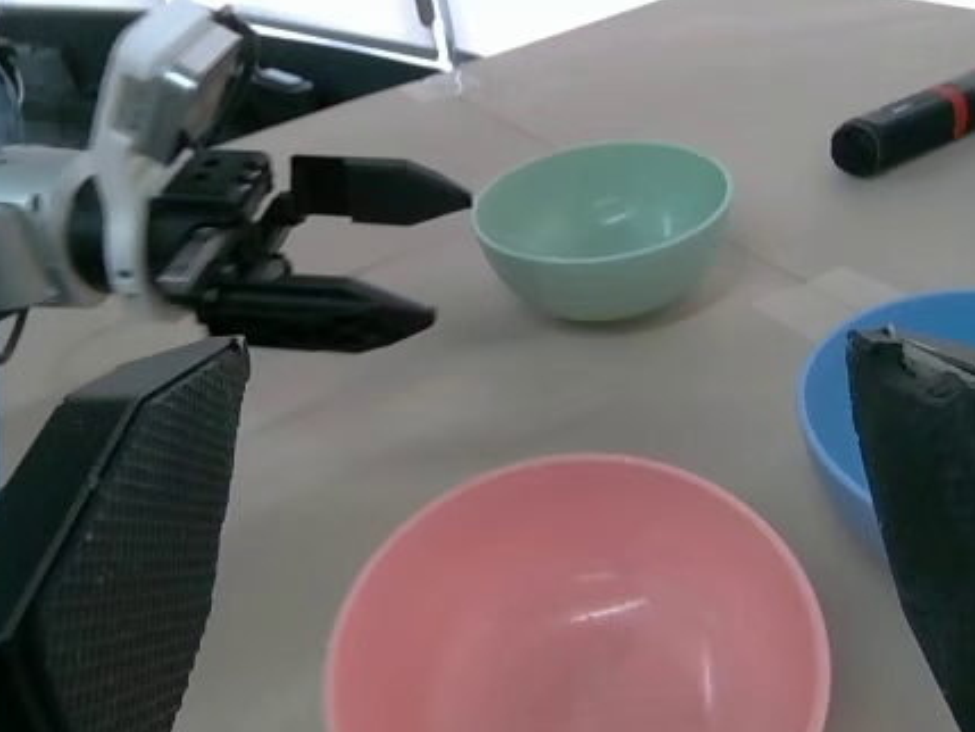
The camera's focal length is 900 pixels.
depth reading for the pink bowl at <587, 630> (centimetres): 29
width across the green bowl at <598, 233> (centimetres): 12
